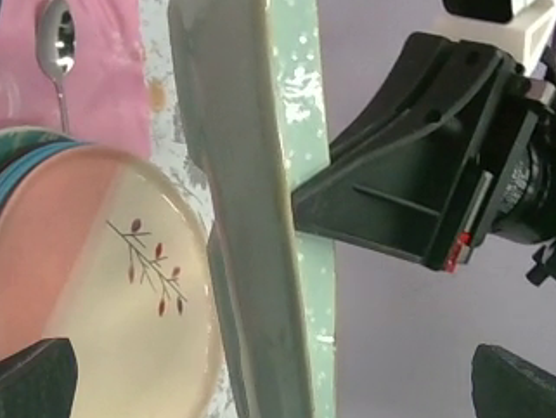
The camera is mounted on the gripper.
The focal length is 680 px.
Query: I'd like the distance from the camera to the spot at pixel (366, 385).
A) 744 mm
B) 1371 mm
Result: A
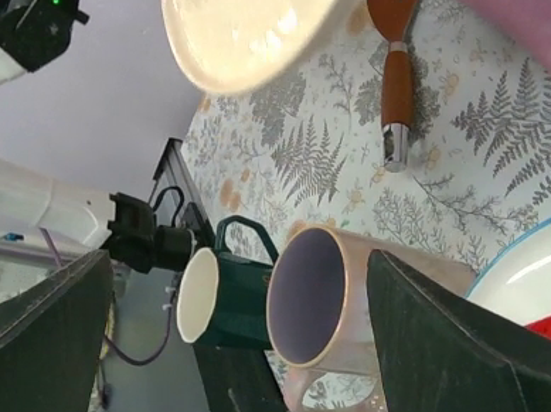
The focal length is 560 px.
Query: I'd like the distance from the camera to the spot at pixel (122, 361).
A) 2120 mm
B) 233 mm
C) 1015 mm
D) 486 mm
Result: C
